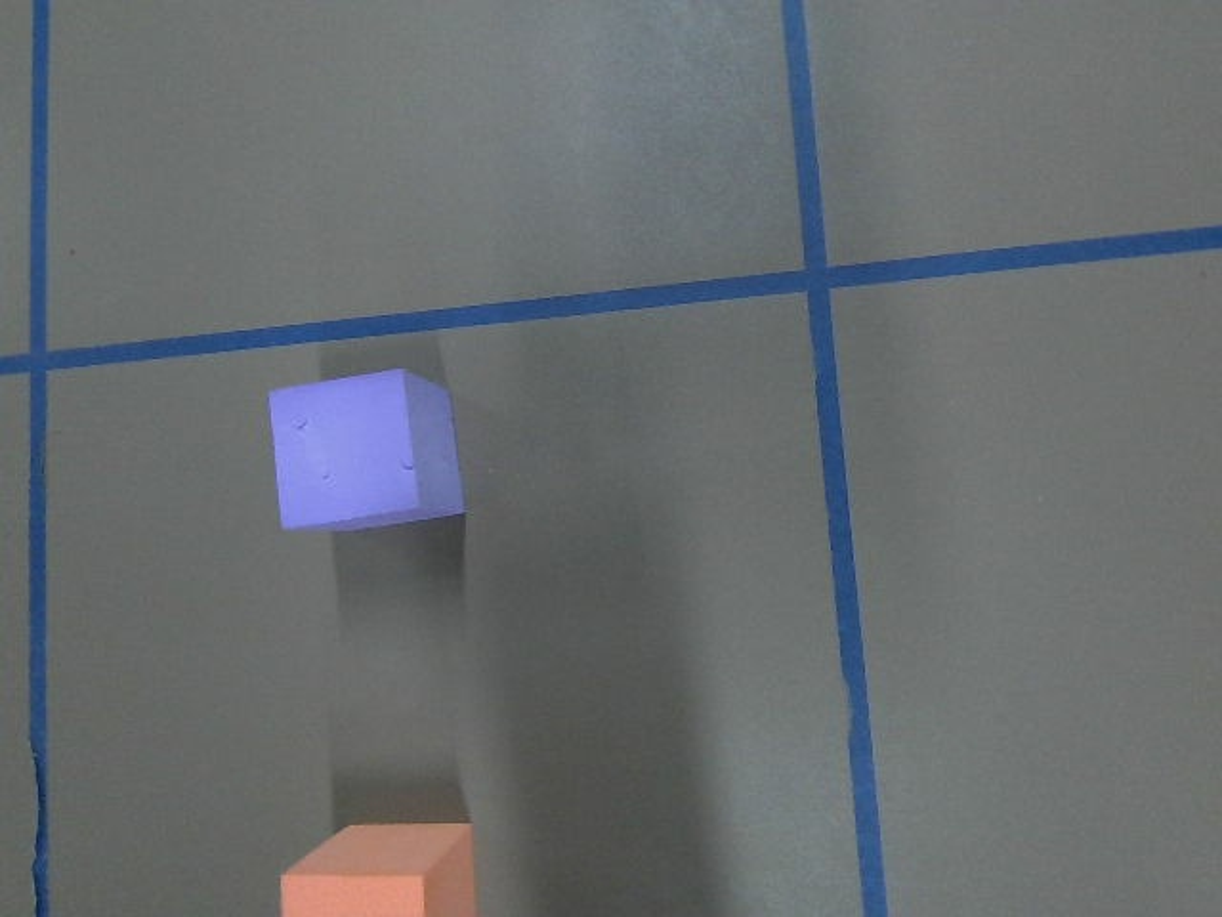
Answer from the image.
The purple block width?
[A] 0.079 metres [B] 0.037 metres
[A] 0.079 metres
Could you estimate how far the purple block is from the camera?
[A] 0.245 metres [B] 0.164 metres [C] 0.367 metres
[C] 0.367 metres
